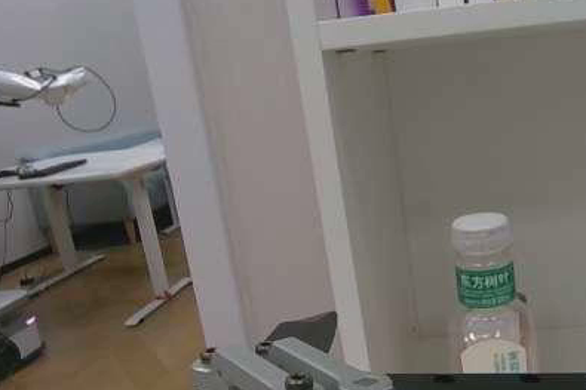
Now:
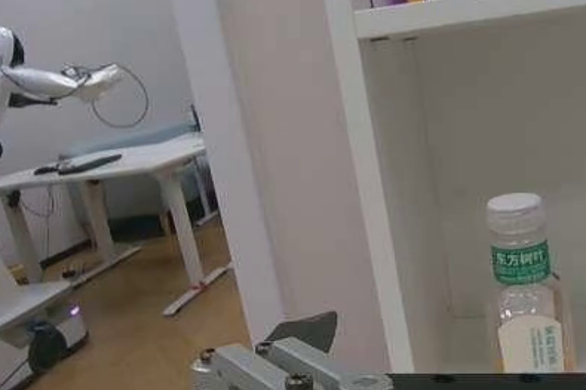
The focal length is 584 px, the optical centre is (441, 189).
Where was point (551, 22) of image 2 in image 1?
[523, 39]
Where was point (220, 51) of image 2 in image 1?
[183, 57]
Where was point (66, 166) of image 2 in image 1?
[27, 170]
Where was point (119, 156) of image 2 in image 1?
[84, 161]
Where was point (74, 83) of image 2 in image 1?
[39, 85]
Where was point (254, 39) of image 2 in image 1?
[219, 46]
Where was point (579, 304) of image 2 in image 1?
[547, 324]
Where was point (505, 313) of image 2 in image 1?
[469, 337]
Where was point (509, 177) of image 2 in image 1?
[479, 194]
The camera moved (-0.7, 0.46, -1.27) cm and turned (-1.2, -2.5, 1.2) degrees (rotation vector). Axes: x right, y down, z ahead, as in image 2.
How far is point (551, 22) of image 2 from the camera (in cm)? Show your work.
Same point in image 1: (523, 39)
Lens distortion: small
Without the rotation = (523, 39) rotated by (1.2, 2.5, -1.2) degrees = (546, 23)
Disparity in x = 546 − 551 = -5 px, too small to triangulate
Depth by eye ≈ 60.0 cm
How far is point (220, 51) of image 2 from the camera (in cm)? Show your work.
Same point in image 1: (183, 57)
Lens distortion: small
Without the rotation = (183, 57) rotated by (1.2, 2.5, -1.2) degrees = (209, 52)
Disparity in x = 209 − 220 = -11 px
Pixels from centre = 209 − 441 = -232 px
Depth = (focal length × move right − pixels from centre × move ahead) / disparity = (584 × (-0.7) − (-232) × (-1.27)) / (-11) = (-408.8 − 294.64) / (-11) = -703.44 / (-11) = 63.9 cm
